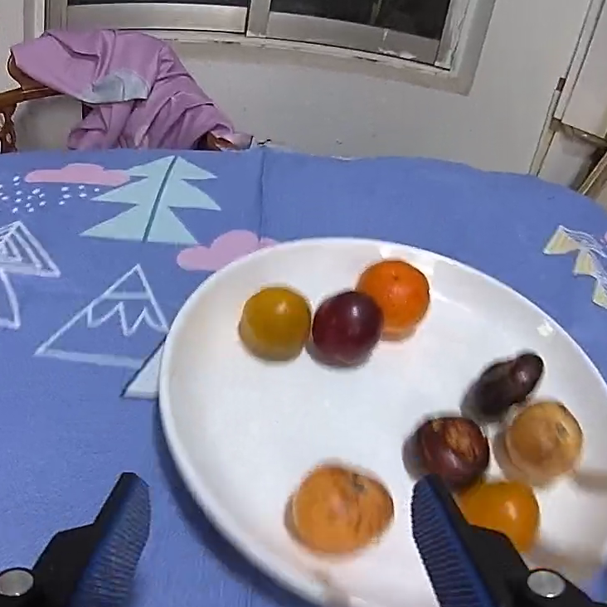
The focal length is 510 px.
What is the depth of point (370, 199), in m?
0.452
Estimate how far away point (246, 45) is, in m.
1.126
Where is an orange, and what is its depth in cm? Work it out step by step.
Pixel: (395, 298)
Edges: (379, 261), (416, 328)
Size in the image = sqrt((416 - 379)^2 + (328 - 261)^2) = 77 px
Actual size: about 4.6 cm
Depth = focal length * actual size / size in the image = 510 * 4.6 / 77 = 30.5 cm
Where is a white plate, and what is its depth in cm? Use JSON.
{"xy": [221, 441], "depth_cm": 23.5}
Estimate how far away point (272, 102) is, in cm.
120.3
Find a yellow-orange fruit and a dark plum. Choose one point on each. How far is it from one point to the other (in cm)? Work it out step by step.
Yellow-orange fruit: at (275, 322), depth: about 26.8 cm
Dark plum: at (347, 327), depth: about 27.2 cm
Gap in the image plane: about 3.9 cm
Depth gap = 27.2 - 26.8 = 0.4 cm
Straight-line distance = sqrt(gap in the image plane^2 + depth gap^2) = sqrt(3.9^2 + 0.4^2) = 3.9 cm
